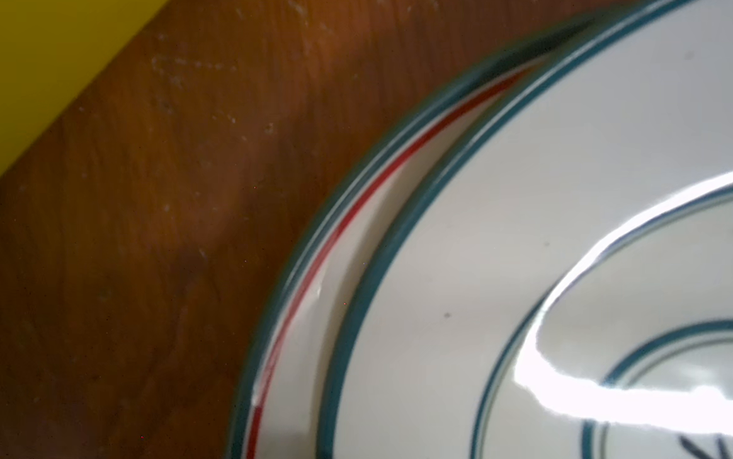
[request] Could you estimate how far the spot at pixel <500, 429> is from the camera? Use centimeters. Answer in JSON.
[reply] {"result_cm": 10.2}
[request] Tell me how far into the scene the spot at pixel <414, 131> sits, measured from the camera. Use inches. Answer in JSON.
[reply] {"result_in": 3.5}
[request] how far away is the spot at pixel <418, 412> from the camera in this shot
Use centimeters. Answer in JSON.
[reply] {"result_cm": 9.7}
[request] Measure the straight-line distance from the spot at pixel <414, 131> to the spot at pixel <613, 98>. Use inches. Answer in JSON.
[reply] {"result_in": 1.6}
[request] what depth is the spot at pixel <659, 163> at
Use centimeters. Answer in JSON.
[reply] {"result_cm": 9.6}
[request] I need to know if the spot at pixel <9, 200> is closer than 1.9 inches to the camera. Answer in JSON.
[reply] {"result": false}
